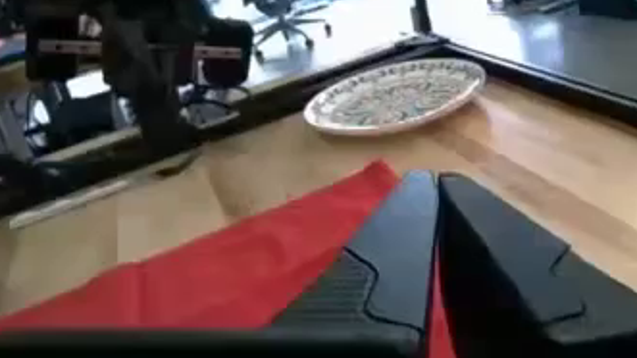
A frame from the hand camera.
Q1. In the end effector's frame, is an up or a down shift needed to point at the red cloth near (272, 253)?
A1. Down.

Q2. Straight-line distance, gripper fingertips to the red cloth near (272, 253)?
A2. Approximately 38.5 centimeters.

